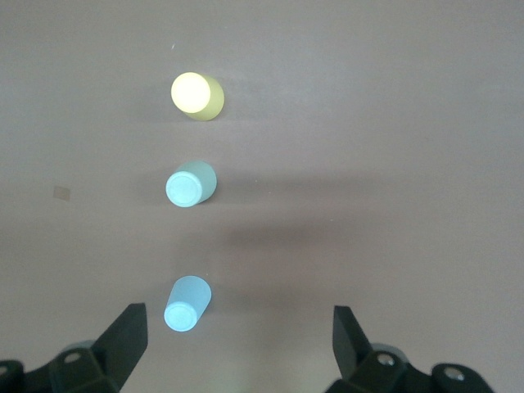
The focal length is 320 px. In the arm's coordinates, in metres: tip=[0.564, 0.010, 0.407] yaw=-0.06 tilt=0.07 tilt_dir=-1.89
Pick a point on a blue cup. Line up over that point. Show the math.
Blue cup: pixel (190, 298)
Spot straight below the gripper: (259, 188)
Offset right in the picture ≈ -0.119 m
Offset up in the picture ≈ -0.179 m
Picture right, in the arm's axes = (cos(yaw), sin(yaw)) = (cos(-0.06), sin(-0.06)) = (0.998, -0.060)
Picture up, in the arm's axes = (-sin(yaw), cos(yaw)) = (0.060, 0.998)
Move = offset right × picture right + offset up × picture up = -0.119 × (0.998, -0.060) + (-0.179) × (0.060, 0.998) = (-0.130, -0.172) m
Goal = tip + move = (0.564, 0.010) + (-0.130, -0.172) = (0.434, -0.162) m
Distance to move = √((-0.130)² + (-0.172)²) = 0.216 m
Lined up before the move (within 0.02 m)? 0.216 ≥ 0.02, so no
